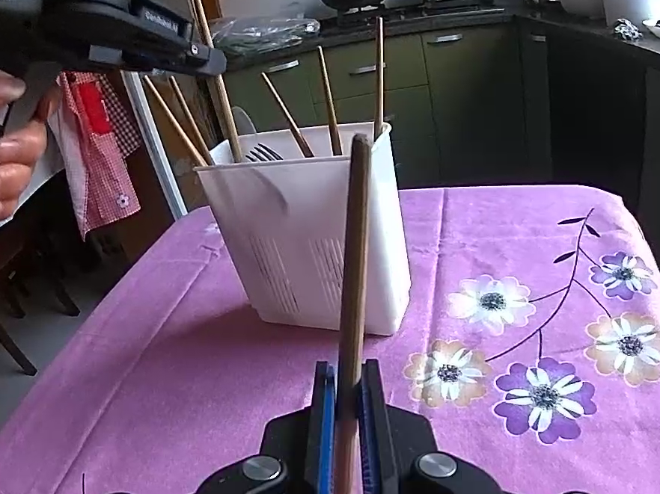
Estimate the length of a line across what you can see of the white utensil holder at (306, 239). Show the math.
Real size ≈ 15.8 cm
Edge pixels: (291, 138), (319, 329)
Size in the image = √((319 - 291)² + (329 - 138)²) = 193 px
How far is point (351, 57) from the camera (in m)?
1.66
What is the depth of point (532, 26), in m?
1.39
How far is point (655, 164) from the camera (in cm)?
88.6
